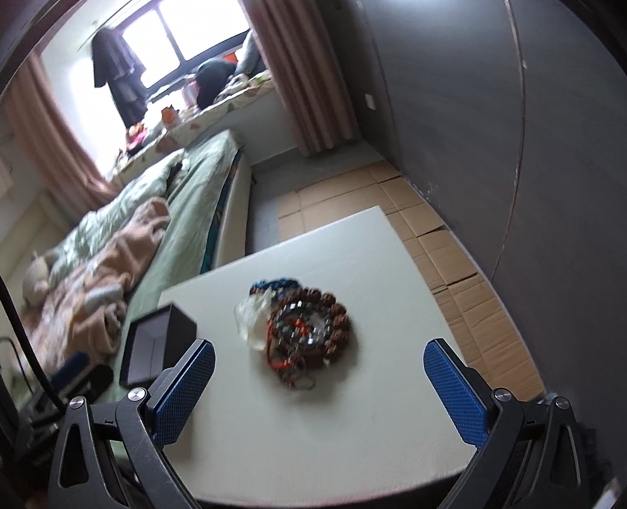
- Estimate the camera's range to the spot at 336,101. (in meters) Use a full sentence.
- The depth of the spot at 336,101 is 1.429 metres.
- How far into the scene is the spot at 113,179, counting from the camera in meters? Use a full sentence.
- The distance between the camera and the spot at 113,179 comes out to 1.549 metres.
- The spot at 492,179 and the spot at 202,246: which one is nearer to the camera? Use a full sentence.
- Between the spot at 492,179 and the spot at 202,246, the one more in the foreground is the spot at 492,179.
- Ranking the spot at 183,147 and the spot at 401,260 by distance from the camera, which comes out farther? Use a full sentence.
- Of the spot at 183,147 and the spot at 401,260, the more remote from the camera is the spot at 183,147.
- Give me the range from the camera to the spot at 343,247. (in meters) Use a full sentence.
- The camera is separated from the spot at 343,247 by 0.355 metres.
